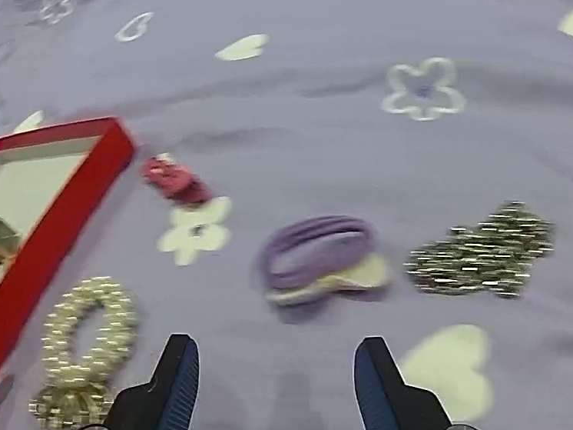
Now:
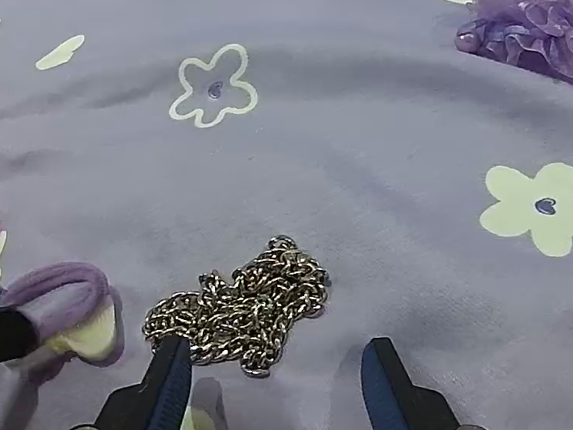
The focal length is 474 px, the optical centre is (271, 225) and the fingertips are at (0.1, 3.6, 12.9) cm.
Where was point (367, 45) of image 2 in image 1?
[543, 69]
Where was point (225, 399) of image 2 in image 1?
[489, 316]
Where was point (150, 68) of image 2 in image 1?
[358, 68]
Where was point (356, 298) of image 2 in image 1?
out of view
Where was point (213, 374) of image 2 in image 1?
[475, 297]
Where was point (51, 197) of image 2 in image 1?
[276, 168]
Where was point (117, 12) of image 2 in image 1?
[293, 18]
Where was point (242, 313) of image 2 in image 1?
[490, 255]
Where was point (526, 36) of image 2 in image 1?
out of view
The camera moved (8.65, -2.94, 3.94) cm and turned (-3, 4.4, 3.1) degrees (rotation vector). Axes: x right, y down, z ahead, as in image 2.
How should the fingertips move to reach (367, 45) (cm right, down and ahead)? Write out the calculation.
In image 1: (543, 69)
Lens distortion: too large to triangulate
Depth by eye ≈ 18.2 cm
Right of the camera ≈ 4.0 cm
Down from the camera ≈ -7.4 cm
From the fingertips = (right, down, depth) − fingertips = (4.0, -7.4, 18.2) − (0.1, 3.6, 12.9) = (3.9, -11.0, 5.3) cm
Between the fingers? no
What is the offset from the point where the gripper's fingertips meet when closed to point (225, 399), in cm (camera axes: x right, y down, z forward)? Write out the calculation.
In image 1: (489, 316)
Lens distortion: too large to triangulate
Depth by eye ≈ 13.4 cm
Right of the camera ≈ -1.4 cm
Down from the camera ≈ 5.2 cm
From the fingertips = (right, down, depth) − fingertips = (-1.4, 5.2, 13.4) − (0.1, 3.6, 12.9) = (-1.5, 1.6, 0.5) cm
Between the fingers? maybe
